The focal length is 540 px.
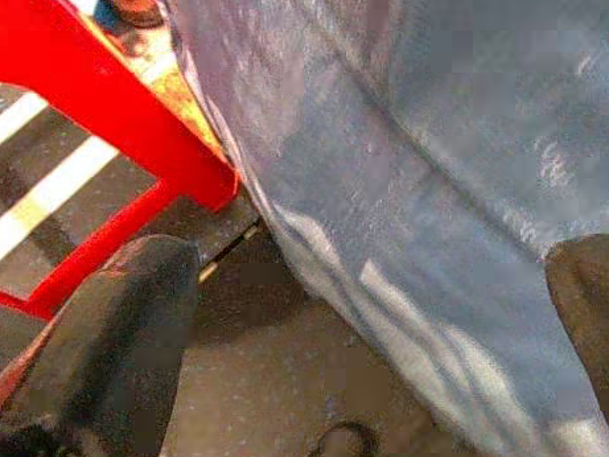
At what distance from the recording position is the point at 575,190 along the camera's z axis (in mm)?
163

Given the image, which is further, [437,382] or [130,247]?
[437,382]

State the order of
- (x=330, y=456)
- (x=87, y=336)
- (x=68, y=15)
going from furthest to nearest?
1. (x=330, y=456)
2. (x=68, y=15)
3. (x=87, y=336)

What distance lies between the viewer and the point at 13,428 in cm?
5.6

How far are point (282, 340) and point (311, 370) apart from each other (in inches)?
2.01

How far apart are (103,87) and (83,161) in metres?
0.356

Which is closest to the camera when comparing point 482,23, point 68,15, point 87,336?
point 87,336

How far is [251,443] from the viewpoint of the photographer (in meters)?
0.654

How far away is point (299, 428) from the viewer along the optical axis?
0.650 meters

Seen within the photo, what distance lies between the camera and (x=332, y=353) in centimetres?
65.8

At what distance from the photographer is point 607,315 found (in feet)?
0.276

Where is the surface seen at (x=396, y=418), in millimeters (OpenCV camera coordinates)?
(109, 224, 638)

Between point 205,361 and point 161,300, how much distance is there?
2.061 ft

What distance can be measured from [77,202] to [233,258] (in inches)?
9.46

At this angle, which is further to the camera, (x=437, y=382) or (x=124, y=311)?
(x=437, y=382)

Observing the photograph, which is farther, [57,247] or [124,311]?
[57,247]

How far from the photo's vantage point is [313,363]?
65.9cm

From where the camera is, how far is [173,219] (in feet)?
2.358

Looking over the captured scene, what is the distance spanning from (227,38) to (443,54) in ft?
0.569

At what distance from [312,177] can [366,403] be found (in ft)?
1.376

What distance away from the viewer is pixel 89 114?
17.24 inches

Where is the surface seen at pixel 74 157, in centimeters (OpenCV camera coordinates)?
(-32.7, -10.0, 75.6)

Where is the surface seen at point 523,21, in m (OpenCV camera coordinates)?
(0.058, -0.055, 0.140)
